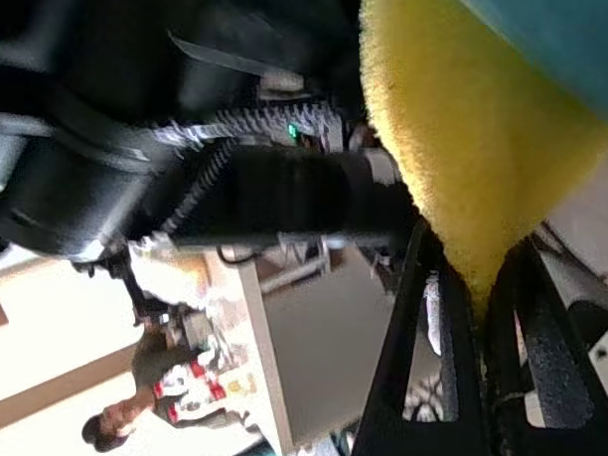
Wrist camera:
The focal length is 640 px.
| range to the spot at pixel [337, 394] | 1.77 metres. |
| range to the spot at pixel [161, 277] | 1.64 metres. |
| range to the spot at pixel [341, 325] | 1.98 metres. |
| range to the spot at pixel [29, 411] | 3.58 metres. |
